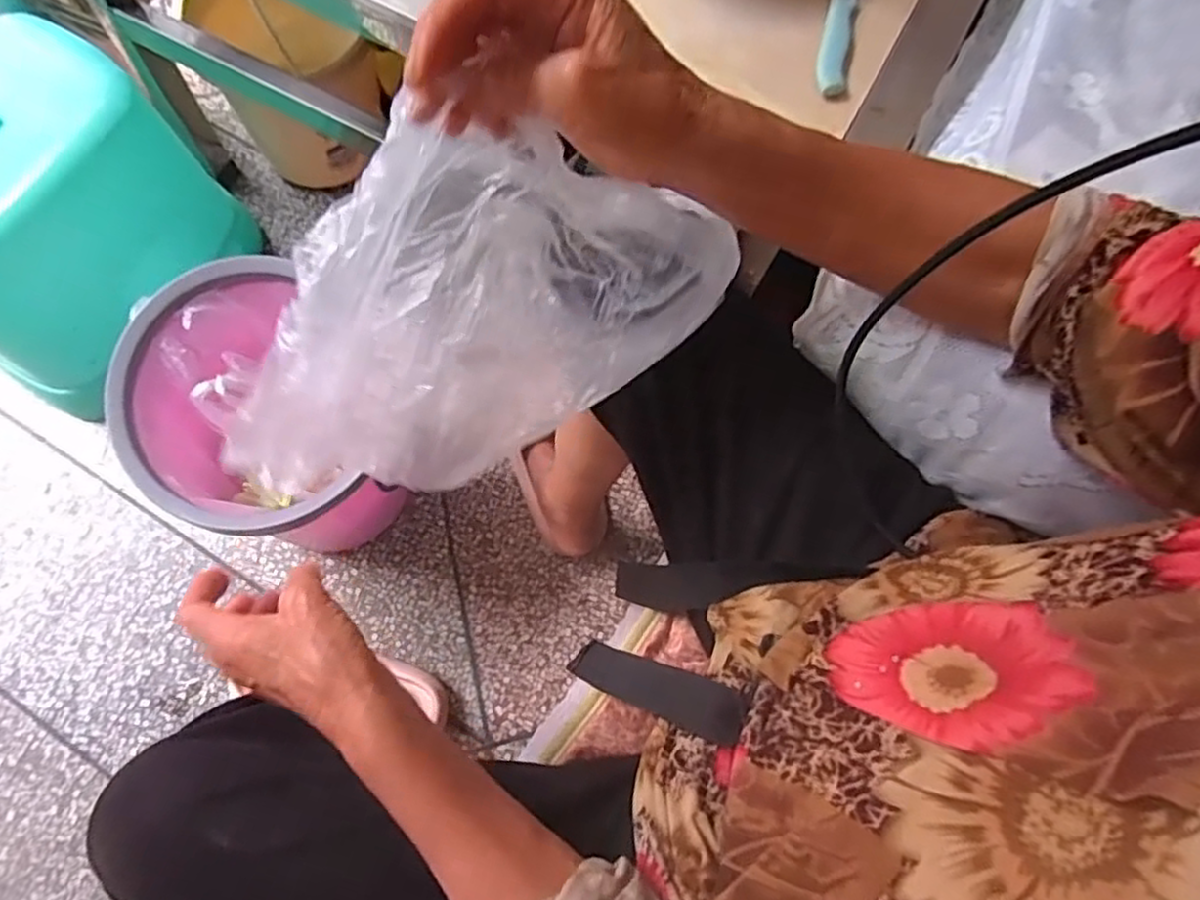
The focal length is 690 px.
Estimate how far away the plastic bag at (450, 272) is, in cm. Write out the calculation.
Endpoints: (477, 127), (294, 494)
Actual size ≈ 23.1 cm
Apparent size = √((477 − 294)² + (494 − 127)²) = 410 px
Depth = focal length × actual size ÷ apparent size = 690 × 23.1 ÷ 410 = 38.9 cm
